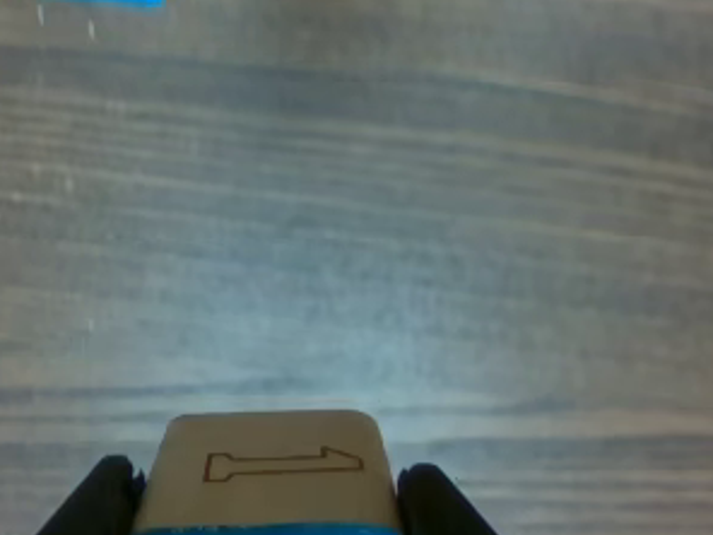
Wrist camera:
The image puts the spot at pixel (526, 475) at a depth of 24 cm.
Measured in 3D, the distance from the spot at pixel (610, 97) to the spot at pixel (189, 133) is 10 cm.
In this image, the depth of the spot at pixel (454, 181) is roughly 20 cm.
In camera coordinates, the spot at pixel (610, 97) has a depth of 19 cm.
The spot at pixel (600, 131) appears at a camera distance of 19 cm.
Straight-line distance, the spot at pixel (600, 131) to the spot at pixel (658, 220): 3 cm.
